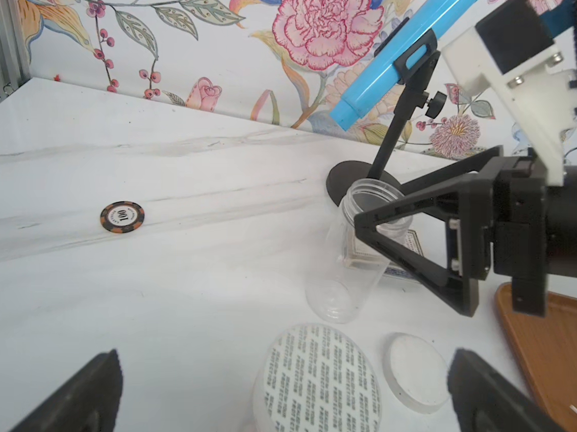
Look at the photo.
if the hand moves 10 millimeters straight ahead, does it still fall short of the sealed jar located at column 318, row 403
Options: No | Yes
Yes

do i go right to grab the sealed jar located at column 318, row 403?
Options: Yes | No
Yes

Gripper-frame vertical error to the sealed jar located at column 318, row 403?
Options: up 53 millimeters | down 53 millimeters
down 53 millimeters

